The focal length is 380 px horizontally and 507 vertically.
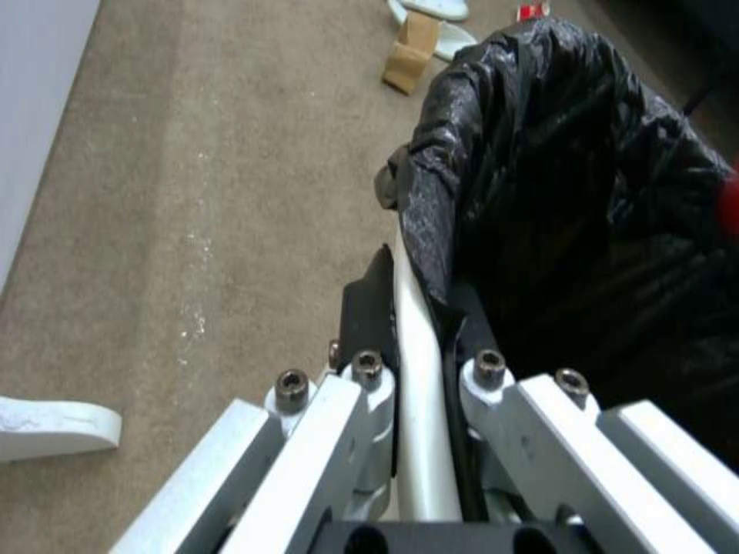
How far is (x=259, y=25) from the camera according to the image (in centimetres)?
83.1

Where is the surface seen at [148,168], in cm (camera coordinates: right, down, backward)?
(-34.0, -12.4, -57.3)

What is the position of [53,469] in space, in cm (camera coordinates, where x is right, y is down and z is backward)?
(-31.6, 14.5, -37.3)

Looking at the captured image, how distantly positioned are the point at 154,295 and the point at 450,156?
47.5cm

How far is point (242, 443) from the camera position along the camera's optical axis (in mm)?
72

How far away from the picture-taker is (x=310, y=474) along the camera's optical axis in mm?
64

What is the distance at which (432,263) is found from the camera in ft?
0.356

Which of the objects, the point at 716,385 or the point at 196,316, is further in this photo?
the point at 196,316

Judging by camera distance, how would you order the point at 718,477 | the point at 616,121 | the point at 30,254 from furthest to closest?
the point at 30,254 → the point at 616,121 → the point at 718,477

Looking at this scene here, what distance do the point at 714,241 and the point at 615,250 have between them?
4.0 centimetres

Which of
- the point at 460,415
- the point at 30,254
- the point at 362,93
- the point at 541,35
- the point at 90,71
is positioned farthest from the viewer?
the point at 362,93

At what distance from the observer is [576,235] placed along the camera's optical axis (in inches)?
7.64

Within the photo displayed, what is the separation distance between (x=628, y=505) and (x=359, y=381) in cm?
5.3

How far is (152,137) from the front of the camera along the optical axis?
604 mm

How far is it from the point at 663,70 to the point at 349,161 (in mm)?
1344

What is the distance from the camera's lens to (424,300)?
10.9cm

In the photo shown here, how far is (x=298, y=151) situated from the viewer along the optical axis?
67.5cm

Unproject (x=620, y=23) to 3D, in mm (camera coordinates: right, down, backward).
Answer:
(997, -754, -1476)

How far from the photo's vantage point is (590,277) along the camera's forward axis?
201 mm

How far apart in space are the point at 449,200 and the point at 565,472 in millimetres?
71

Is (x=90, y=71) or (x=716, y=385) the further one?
(x=90, y=71)

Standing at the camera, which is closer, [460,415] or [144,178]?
[460,415]

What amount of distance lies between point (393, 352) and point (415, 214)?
3.4 centimetres
